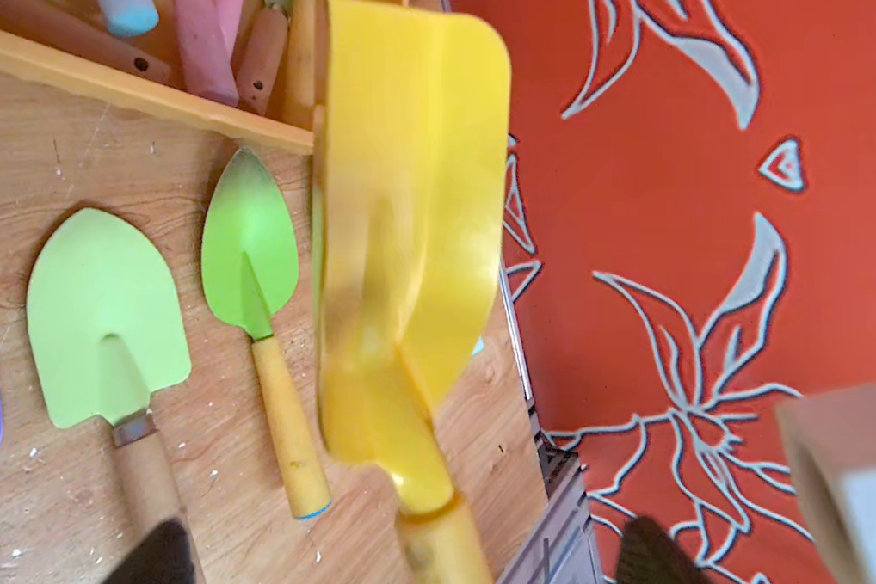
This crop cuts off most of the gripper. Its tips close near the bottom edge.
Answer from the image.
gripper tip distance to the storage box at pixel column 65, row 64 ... 22.1 cm
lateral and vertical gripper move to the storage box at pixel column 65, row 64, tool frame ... left: 13.4 cm; up: 3.5 cm
